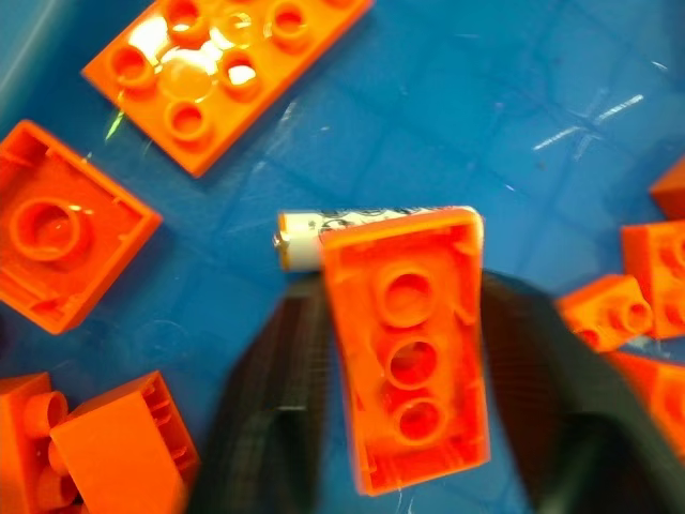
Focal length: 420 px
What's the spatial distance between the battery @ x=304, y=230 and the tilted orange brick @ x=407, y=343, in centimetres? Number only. 3.4
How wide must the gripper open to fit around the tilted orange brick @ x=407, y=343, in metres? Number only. 0.030
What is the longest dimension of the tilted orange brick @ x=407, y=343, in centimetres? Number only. 5.8
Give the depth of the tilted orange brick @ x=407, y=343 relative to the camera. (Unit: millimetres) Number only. 90
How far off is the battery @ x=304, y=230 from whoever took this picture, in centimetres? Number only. 9.6
